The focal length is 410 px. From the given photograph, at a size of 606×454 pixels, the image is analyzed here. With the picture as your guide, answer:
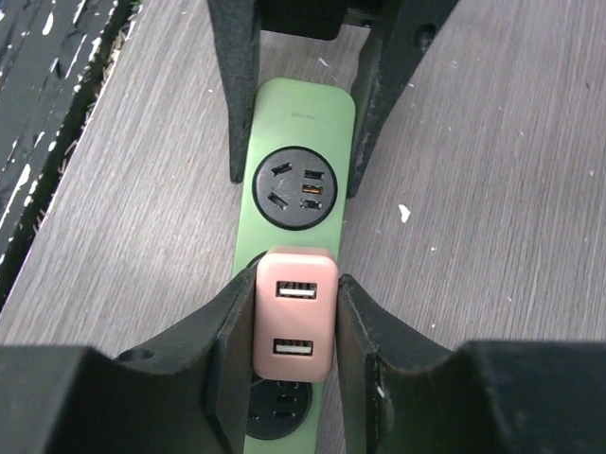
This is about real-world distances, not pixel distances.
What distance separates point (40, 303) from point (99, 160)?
0.083m

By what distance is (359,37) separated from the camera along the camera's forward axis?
259mm

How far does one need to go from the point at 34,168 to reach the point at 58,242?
44 mm

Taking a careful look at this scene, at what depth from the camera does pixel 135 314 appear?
8.59 inches

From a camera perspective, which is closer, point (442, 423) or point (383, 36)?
point (442, 423)

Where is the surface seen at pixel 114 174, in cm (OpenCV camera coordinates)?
(-10.6, -2.9, 22.9)

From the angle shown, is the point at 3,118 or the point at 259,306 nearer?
the point at 259,306

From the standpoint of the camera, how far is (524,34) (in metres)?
0.274

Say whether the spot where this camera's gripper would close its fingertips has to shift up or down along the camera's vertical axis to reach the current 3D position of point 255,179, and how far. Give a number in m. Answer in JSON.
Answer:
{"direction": "up", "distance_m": 0.040}

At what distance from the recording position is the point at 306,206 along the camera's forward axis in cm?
17.3

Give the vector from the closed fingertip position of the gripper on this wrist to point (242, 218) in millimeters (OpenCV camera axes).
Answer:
(-22, -23, 23)

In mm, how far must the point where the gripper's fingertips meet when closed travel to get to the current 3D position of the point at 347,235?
95

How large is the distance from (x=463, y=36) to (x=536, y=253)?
148 millimetres

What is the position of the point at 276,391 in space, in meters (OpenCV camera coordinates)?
(-0.010, 0.062, 0.153)

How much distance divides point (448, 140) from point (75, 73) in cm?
22.6

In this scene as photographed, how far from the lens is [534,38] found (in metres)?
0.275

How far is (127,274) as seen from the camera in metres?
0.221

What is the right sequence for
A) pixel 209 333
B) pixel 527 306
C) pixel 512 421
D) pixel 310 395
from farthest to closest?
pixel 527 306 > pixel 310 395 > pixel 209 333 > pixel 512 421

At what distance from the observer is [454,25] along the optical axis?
10.60 inches

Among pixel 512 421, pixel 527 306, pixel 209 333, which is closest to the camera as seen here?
pixel 512 421

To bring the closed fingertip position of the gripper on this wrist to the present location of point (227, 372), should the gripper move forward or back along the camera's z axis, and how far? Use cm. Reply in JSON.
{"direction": "back", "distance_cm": 5.6}

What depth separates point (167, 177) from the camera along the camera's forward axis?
232mm

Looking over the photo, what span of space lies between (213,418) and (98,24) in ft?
0.816

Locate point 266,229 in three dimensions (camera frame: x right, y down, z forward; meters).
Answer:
(-0.015, 0.001, 0.172)

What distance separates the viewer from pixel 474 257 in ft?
0.806

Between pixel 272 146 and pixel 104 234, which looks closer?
pixel 272 146

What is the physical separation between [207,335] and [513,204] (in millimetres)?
228
